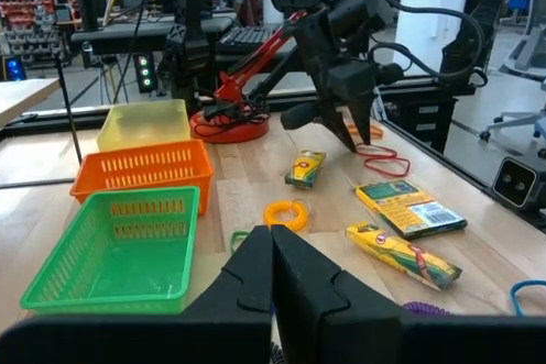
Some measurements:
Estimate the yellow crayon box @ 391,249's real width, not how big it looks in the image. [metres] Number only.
0.025
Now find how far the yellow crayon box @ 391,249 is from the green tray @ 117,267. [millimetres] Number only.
256
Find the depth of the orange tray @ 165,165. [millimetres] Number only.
478
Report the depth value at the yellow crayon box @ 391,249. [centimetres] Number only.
31.5
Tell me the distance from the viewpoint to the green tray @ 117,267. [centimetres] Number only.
34.5
